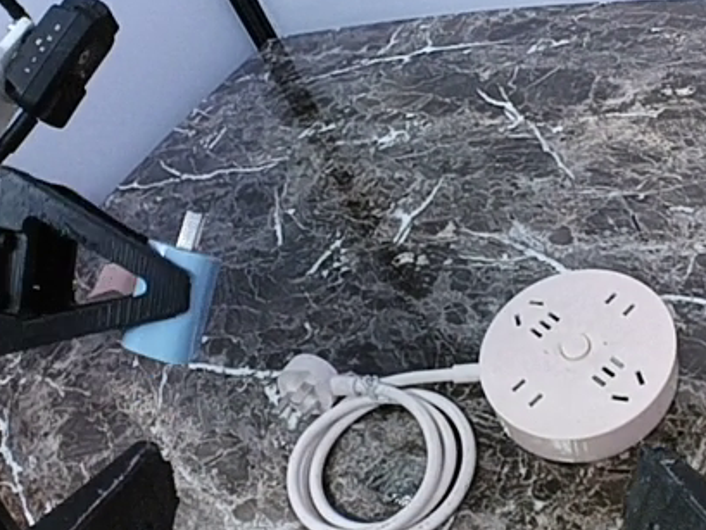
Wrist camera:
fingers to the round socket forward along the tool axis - 14.6 centimetres.
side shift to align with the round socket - Right: 8.6 centimetres.
